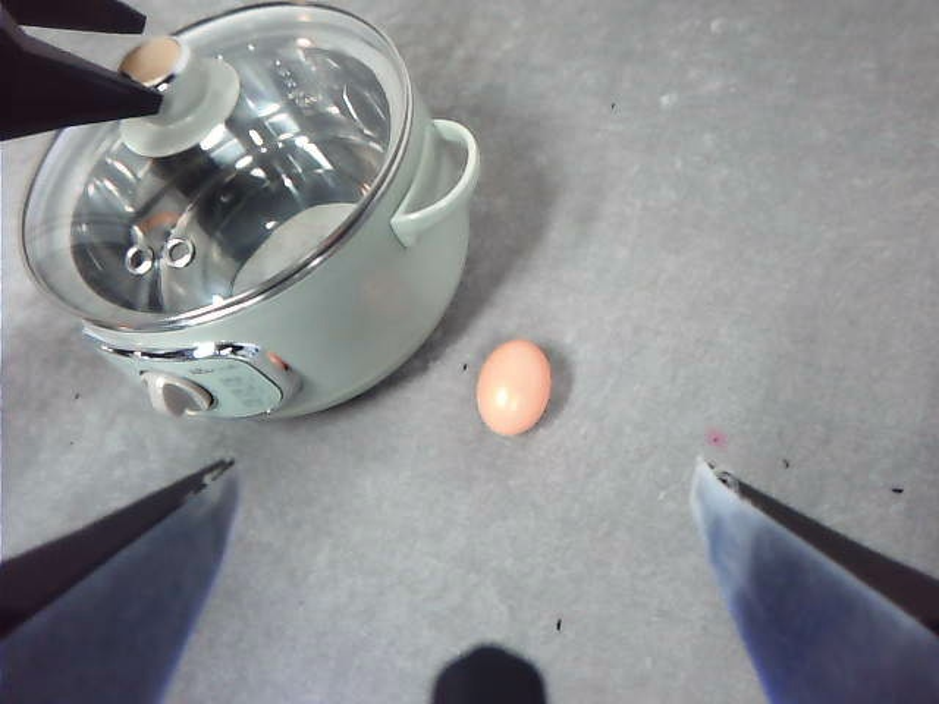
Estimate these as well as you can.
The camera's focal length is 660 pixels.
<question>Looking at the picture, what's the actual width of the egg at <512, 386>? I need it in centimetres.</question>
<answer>That'd be about 4.4 cm.</answer>
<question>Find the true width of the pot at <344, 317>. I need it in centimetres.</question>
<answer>Maybe 22.5 cm.</answer>
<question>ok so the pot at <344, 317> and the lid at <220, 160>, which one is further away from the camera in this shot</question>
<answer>The farther one is the lid.</answer>
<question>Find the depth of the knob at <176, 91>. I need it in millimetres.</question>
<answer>Looks like 332 mm.</answer>
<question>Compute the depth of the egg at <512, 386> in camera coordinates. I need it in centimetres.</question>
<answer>Looks like 37.5 cm.</answer>
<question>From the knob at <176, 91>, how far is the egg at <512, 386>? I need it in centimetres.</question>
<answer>About 23.0 cm apart.</answer>
